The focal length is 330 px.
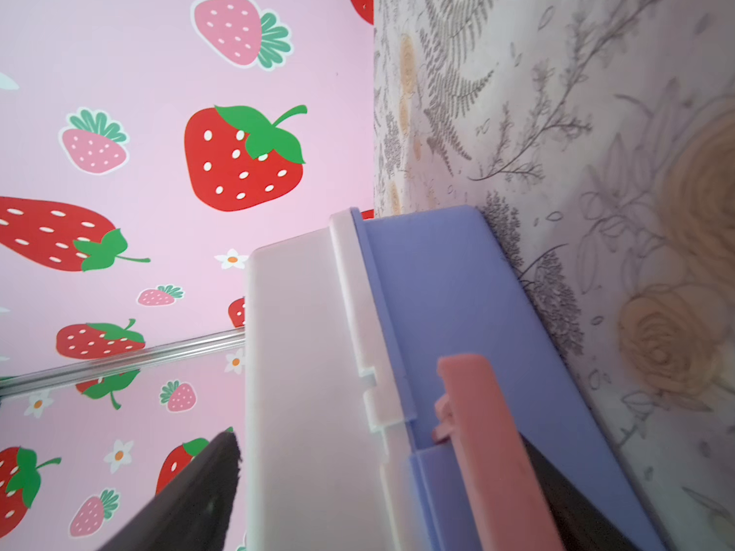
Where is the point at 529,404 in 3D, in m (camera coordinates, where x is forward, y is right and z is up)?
(0.123, 0.060, -0.044)

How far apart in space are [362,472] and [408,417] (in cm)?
2.2

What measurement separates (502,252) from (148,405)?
93.5cm

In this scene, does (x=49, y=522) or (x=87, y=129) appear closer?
(x=87, y=129)

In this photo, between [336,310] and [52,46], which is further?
[52,46]

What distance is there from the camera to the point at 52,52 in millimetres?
328

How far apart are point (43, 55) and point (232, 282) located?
0.447 meters

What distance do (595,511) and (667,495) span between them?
0.058 meters

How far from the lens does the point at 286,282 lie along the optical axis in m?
0.150

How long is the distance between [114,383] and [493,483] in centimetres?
104.1

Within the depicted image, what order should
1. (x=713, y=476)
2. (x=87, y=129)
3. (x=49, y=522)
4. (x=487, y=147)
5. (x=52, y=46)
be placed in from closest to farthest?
(x=713, y=476)
(x=487, y=147)
(x=52, y=46)
(x=87, y=129)
(x=49, y=522)

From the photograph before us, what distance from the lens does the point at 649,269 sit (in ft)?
0.296

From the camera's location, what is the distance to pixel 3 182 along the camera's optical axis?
43.0 centimetres

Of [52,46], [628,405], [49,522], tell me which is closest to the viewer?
[628,405]

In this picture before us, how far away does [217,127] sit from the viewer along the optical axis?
0.431m

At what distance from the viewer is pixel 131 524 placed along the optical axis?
6.5 cm

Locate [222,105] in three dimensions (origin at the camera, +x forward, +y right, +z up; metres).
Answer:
(0.408, -0.183, 0.201)

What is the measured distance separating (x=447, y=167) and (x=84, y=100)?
0.426 m

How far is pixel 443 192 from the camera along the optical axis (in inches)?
9.03

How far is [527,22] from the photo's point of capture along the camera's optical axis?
0.382 ft

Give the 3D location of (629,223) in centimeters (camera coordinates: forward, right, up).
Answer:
(9.3, 7.5, 1.4)

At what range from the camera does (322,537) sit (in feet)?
0.340

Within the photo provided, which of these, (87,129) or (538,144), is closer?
(538,144)
